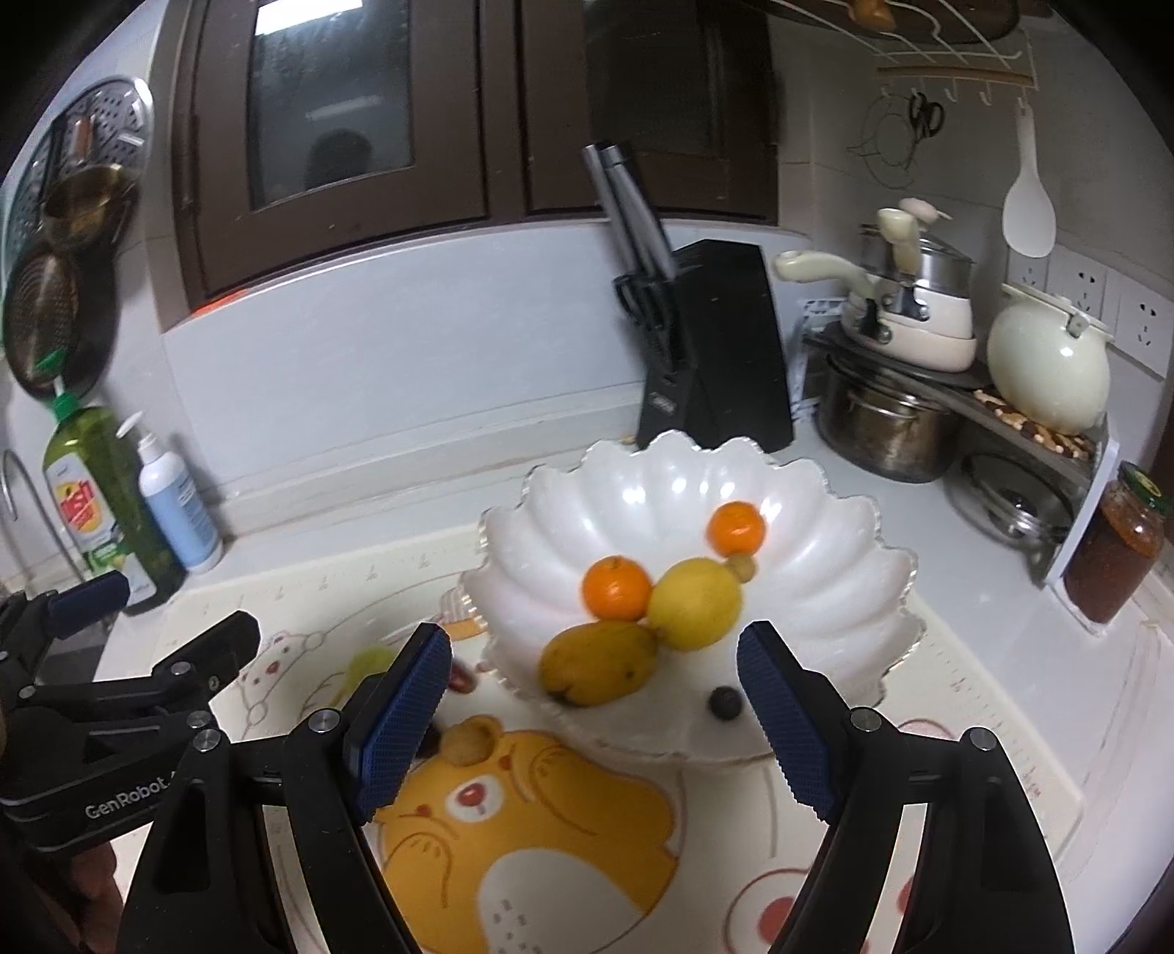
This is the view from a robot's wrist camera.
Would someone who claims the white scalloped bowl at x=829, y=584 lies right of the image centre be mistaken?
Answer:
no
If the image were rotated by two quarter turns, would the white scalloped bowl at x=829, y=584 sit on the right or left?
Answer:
left
